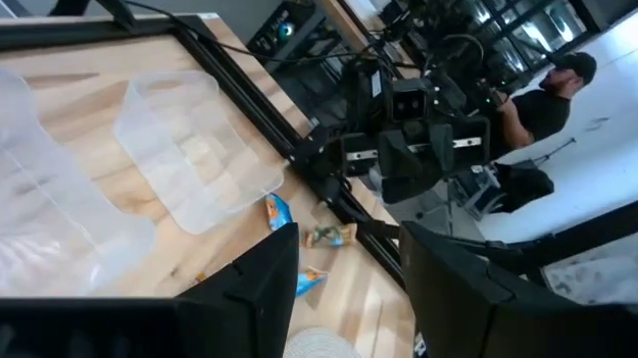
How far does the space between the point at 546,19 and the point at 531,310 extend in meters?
3.484

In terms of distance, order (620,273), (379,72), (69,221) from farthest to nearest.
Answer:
1. (620,273)
2. (379,72)
3. (69,221)

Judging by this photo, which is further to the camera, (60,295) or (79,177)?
(79,177)

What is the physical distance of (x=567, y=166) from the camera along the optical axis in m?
3.387

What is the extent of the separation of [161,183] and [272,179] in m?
0.200

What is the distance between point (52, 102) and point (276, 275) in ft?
1.400

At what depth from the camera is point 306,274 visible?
48.8 centimetres

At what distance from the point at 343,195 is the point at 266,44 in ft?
6.734

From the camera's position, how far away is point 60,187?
0.330 metres

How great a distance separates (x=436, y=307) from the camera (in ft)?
0.257

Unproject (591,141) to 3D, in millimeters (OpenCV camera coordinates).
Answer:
(2766, -383, 3294)

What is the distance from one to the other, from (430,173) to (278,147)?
31.6 centimetres

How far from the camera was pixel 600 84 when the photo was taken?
126.52 inches

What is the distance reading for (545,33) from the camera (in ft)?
8.936

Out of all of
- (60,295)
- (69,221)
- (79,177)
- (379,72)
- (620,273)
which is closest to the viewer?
(60,295)

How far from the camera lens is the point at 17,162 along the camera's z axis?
0.314 m

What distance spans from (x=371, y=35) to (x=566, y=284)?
2172mm

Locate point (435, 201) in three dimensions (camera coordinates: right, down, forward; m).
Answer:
(1.332, 0.258, 3.766)

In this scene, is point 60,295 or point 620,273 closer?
point 60,295

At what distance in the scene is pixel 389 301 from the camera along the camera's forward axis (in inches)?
25.24

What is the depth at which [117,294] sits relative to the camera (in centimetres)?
31.8

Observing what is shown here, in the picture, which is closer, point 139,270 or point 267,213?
point 139,270

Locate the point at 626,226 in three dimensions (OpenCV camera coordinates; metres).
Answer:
(0.485, 0.076, 0.511)
